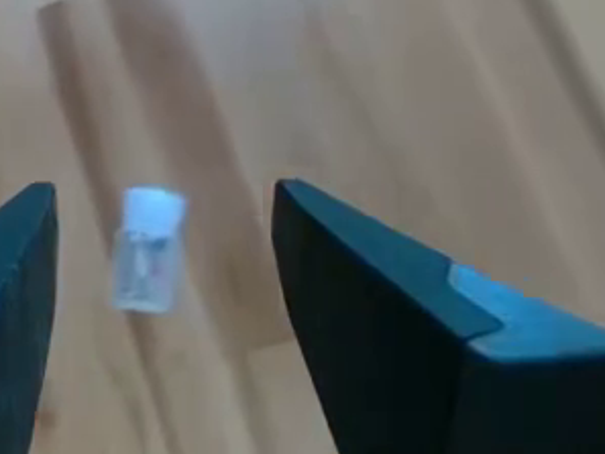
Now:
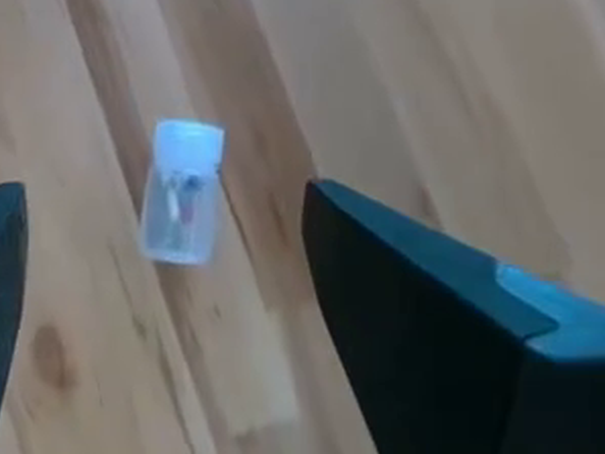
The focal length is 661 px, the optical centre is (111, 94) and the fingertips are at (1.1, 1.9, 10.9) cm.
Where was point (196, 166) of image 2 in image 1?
[161, 228]
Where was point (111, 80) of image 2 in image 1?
[92, 155]
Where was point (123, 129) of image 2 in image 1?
[101, 197]
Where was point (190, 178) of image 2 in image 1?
[157, 239]
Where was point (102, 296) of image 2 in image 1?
[79, 344]
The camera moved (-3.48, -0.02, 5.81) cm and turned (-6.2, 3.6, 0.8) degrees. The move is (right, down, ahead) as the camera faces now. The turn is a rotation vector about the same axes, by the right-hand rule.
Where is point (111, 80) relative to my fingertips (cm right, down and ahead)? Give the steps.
Match in image 1: (92, 155)
Lens distortion: small
Corrected for the turn = (92, 155) rotated by (6.2, -3.6, -0.8) degrees = (51, 84)
Shift in x = 51 − 111 = -60 px
Pixels from centre = 51 − 111 = -60 px
Depth = (focal length × move right − pixels from centre × move ahead) / shift = (661 × (-3.48) − (-60) × 5.81) / (-60) = (-2300.28 − (-348.6)) / (-60) = -1951.68 / (-60) = 32.5 cm
Right of the camera = (x − centre x) × depth / focal length = (111 − 111) × 32.5 / 661 = 0.0 cm
Down from the camera = (y − centre y) × depth / focal length = (80 − 94) × 32.5 / 661 = -0.7 cm
Offset = (right, down, depth) − fingertips = (0.0, -0.7, 32.5) − (1.1, 1.9, 10.9) = (-1.1, -2.6, 21.6) cm
Between the fingers? no
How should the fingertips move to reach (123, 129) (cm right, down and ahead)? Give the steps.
Match in image 1: (101, 197)
Lens distortion: small
Corrected for the turn = (101, 197) rotated by (6.2, -3.6, -0.8) degrees = (61, 125)
Shift in x = 61 − 123 = -62 px
Pixels from centre = 61 − 111 = -50 px
Depth = (focal length × move right − pixels from centre × move ahead) / shift = (661 × (-3.48) − (-50) × 5.81) / (-62) = (-2300.28 − (-290.5)) / (-62) = -2009.78 / (-62) = 32.4 cm
Right of the camera = (x − centre x) × depth / focal length = (123 − 111) × 32.4 / 661 = 0.6 cm
Down from the camera = (y − centre y) × depth / focal length = (129 − 94) × 32.4 / 661 = 1.7 cm
Offset = (right, down, depth) − fingertips = (0.6, 1.7, 32.4) − (1.1, 1.9, 10.9) = (-0.5, -0.2, 21.5) cm
Between the fingers? no
